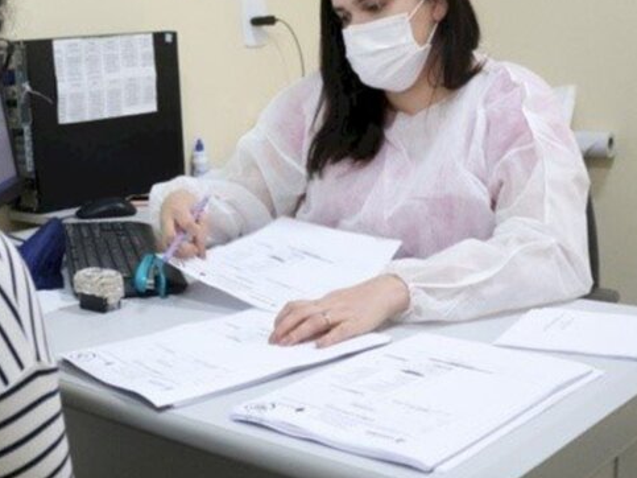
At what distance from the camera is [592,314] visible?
4.25 feet

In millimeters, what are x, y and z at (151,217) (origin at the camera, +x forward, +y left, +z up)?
(1728, 293, 38)

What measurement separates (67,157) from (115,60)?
9.7 inches

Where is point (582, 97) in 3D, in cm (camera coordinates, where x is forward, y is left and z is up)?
(250, -64, 35)

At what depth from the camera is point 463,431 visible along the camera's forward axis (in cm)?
91

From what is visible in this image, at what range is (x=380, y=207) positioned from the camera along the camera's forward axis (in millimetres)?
1636

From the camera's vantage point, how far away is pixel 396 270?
129 centimetres

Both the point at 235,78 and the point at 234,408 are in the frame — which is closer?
the point at 234,408

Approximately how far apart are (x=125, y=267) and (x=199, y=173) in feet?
2.69

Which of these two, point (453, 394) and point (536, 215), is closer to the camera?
point (453, 394)

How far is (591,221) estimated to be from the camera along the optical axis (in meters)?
1.75

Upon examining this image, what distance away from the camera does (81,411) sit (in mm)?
1100

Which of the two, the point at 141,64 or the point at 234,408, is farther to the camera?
the point at 141,64

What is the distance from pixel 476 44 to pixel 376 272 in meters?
0.53

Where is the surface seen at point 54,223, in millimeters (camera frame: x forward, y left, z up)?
(1546, 417, 23)

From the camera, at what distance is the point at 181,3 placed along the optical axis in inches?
91.4

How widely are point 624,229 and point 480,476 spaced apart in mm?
1792

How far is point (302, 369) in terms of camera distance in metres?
1.09

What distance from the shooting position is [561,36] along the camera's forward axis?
2498mm

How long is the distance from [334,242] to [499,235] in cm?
24

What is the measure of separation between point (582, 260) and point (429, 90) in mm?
419

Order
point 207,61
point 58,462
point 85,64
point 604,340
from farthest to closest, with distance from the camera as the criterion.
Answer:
1. point 207,61
2. point 85,64
3. point 604,340
4. point 58,462

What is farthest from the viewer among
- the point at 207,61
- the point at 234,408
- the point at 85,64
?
the point at 207,61
